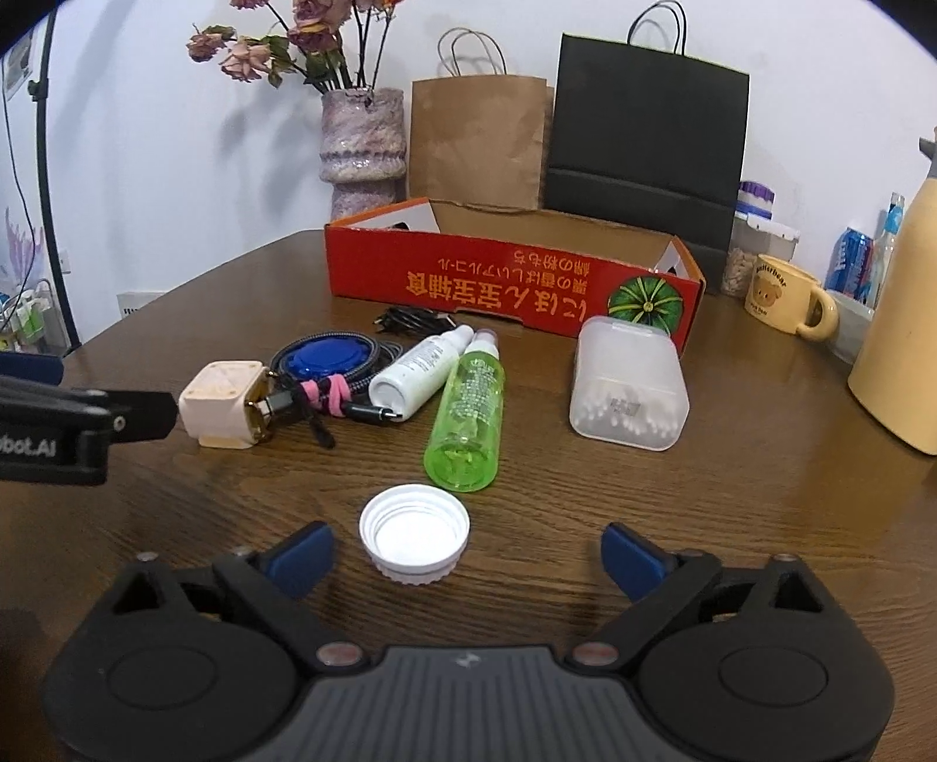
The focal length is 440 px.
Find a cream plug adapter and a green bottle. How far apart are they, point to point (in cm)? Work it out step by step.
Cream plug adapter: pixel (223, 405), depth ≈ 19.4 cm
Green bottle: pixel (469, 419), depth ≈ 19.3 cm
Offset in the image plane ≈ 12.4 cm
Depth offset = 19.4 - 19.3 = 0.1 cm
Straight-line distance = sqrt(offset in the image plane^2 + depth offset^2) = sqrt(12.4^2 + 0.1^2) = 12.4 cm
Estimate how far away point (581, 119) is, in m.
0.438
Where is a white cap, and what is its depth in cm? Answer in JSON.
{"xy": [414, 535], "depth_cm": 15.6}
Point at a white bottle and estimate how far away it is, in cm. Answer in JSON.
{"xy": [419, 373], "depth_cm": 23.4}
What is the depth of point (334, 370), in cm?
25.0
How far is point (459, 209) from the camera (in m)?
0.524
